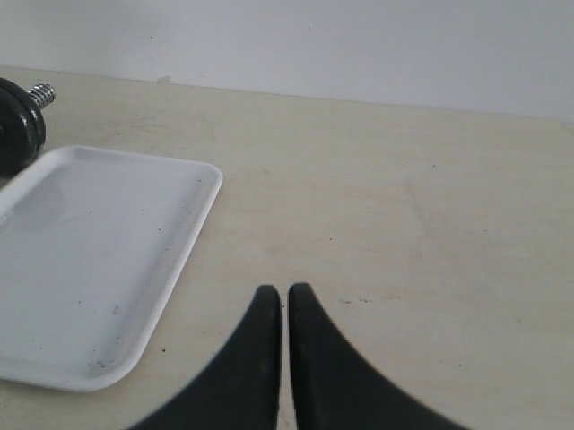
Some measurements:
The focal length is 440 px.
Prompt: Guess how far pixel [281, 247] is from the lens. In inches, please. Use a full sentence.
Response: The depth of pixel [281, 247] is 15.5 inches.

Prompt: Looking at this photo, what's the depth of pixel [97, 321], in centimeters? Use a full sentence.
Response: From the viewpoint of this photo, pixel [97, 321] is 31.2 centimeters away.

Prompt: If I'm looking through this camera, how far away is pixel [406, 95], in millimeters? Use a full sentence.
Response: Pixel [406, 95] sits 671 millimeters from the camera.

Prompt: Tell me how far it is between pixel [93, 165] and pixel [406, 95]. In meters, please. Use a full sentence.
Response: The vector from pixel [93, 165] to pixel [406, 95] has a length of 0.450 meters.

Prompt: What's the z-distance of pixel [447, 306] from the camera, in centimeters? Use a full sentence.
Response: The camera is separated from pixel [447, 306] by 35.2 centimeters.

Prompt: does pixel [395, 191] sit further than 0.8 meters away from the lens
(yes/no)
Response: No.

